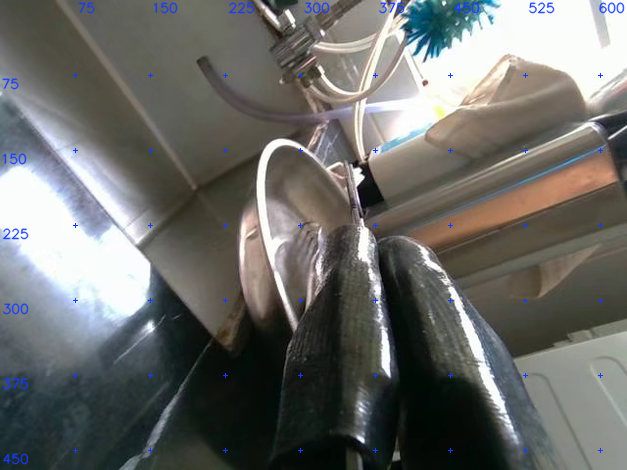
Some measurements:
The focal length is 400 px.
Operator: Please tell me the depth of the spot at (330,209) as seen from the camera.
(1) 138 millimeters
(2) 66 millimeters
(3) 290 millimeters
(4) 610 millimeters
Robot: 3
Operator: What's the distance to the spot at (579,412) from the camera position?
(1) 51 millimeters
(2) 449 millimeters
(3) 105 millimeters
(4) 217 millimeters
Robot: 2
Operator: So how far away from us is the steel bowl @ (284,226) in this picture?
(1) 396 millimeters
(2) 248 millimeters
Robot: 2
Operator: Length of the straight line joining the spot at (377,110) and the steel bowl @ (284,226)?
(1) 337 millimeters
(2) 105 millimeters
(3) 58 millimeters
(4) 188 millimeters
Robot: 1
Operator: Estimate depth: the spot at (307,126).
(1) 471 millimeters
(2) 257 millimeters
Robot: 1
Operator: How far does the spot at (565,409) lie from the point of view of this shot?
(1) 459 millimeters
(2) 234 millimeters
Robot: 1
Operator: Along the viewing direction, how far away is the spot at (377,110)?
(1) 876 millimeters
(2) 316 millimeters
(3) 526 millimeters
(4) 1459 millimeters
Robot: 3
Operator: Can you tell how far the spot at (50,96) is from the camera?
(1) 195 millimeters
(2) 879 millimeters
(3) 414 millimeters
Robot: 3
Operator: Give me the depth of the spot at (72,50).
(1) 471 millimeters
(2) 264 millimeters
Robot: 1
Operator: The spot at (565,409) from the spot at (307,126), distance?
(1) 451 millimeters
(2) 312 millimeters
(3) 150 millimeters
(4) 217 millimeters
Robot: 1
